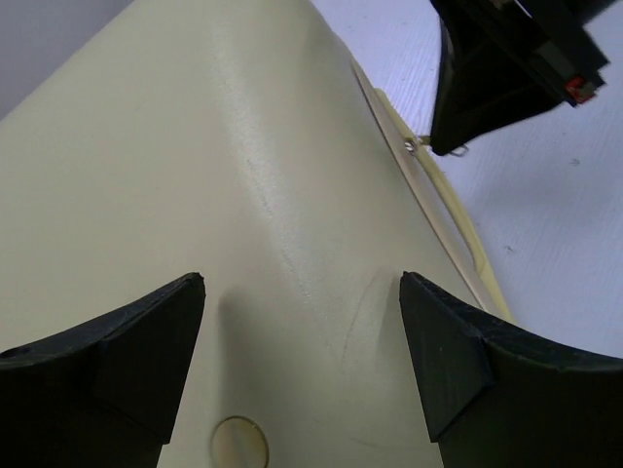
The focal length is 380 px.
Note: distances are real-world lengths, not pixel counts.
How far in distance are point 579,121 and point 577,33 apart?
197 mm

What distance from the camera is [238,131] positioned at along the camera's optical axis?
17.5 cm

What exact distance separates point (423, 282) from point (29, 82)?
1.806 feet

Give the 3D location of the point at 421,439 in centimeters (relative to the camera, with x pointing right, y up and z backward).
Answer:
(4.0, -7.3, -13.9)

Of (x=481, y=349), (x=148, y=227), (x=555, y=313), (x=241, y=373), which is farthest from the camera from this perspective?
(x=555, y=313)

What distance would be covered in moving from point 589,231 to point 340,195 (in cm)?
25.6

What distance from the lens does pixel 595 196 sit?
30.9cm

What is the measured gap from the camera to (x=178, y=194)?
179 mm

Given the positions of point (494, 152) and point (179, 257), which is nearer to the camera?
point (179, 257)

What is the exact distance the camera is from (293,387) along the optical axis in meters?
0.148

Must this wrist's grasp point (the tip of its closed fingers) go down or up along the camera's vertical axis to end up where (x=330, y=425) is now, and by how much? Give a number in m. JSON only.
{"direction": "down", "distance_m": 0.054}

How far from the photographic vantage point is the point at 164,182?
183mm

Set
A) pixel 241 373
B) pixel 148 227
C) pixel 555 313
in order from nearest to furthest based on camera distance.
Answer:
pixel 241 373
pixel 148 227
pixel 555 313

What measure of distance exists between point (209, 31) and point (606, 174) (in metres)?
0.318

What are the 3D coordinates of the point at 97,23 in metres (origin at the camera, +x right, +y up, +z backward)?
(-0.288, 0.286, -0.501)

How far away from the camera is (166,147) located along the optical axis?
0.186 m

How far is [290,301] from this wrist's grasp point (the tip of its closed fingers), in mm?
10

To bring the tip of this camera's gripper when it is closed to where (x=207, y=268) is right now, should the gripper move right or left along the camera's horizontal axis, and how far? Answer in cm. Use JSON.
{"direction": "left", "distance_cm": 4.1}

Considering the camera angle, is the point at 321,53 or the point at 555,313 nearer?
the point at 321,53

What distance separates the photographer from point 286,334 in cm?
15.1

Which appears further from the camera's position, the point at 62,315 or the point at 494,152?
the point at 494,152

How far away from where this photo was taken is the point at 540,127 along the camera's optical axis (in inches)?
12.92

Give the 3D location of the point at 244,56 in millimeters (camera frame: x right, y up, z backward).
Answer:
(-34, 89, -185)

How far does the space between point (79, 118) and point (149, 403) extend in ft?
0.591

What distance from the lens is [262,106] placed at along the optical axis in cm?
17.7

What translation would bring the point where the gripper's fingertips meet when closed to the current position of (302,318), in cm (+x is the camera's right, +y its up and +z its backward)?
(0.1, -1.5, -0.1)

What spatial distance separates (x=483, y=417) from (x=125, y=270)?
16.5 centimetres
